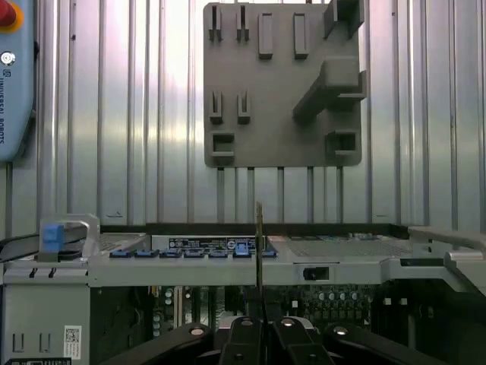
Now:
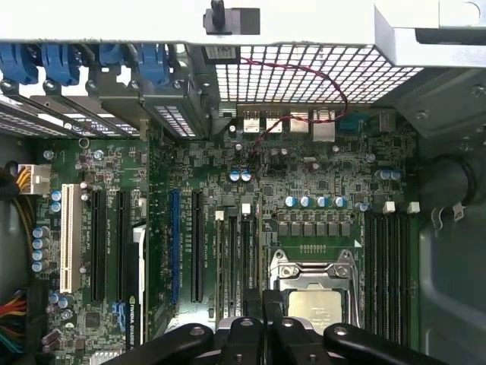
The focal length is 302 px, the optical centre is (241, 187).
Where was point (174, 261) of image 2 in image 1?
hidden
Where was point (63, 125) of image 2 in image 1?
hidden
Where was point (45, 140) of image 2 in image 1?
hidden
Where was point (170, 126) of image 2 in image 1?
hidden
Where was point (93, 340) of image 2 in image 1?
out of view
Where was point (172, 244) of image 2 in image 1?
hidden
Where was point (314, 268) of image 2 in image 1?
hidden
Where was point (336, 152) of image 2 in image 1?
hidden
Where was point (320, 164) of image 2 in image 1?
hidden
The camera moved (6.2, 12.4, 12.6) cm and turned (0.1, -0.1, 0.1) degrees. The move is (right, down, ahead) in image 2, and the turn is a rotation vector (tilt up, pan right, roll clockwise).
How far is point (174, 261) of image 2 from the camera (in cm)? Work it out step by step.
In image 1: hidden, so can't triangulate
Depth ~ 24.1 cm
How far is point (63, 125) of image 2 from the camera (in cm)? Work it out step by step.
In image 1: hidden, so can't triangulate
Depth ~ 20.7 cm
